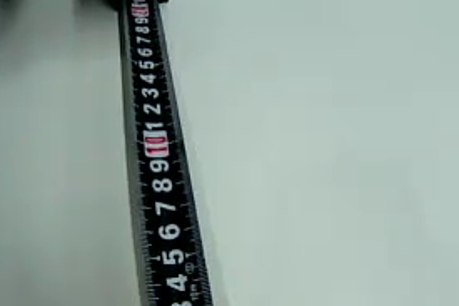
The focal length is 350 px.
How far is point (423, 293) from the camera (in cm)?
13.3
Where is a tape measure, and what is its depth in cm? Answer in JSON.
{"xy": [174, 275], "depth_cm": 12.6}
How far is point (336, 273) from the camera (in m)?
0.140
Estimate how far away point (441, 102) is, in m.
0.171
